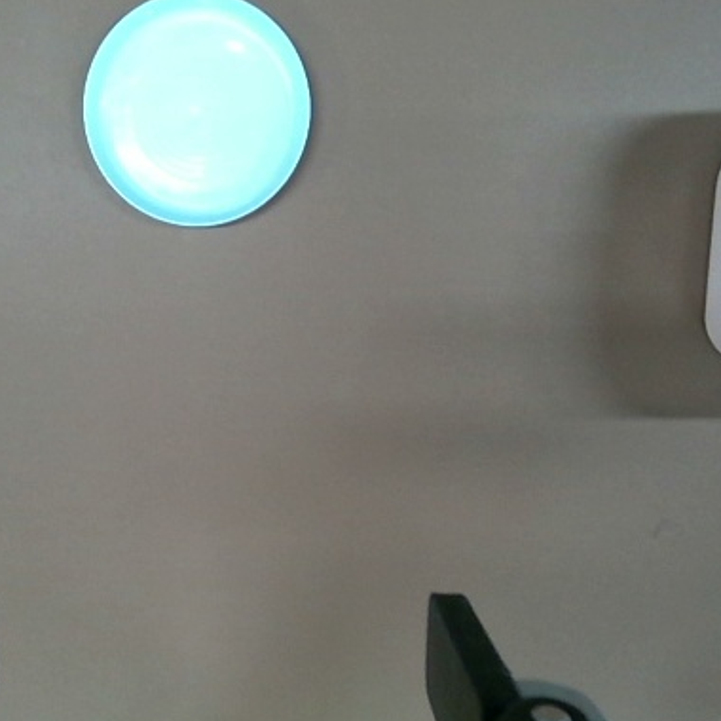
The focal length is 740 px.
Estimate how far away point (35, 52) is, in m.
0.609
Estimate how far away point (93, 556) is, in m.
0.684
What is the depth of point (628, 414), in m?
0.645
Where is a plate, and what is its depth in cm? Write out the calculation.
Location: (198, 88)
Opposite edges: (84, 108), (310, 108)
Apparent span = 310 - 84 = 226 px
Actual span ≈ 18.4 cm
Distance = focal length × actual span / apparent span = 740 × 18.4 / 226 = 60.2 cm
